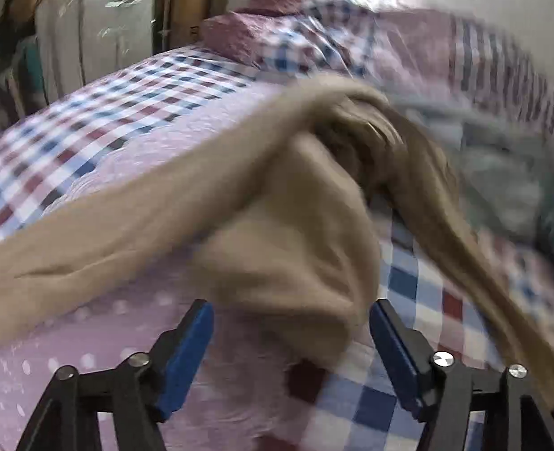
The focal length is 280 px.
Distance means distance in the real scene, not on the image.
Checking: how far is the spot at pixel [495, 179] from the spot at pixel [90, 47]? ~110.3 cm
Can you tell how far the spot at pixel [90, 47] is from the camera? ~61.0 cm
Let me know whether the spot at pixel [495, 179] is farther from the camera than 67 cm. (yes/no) no
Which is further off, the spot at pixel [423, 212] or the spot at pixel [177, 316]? the spot at pixel [423, 212]
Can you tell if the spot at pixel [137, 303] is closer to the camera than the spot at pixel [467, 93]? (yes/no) yes
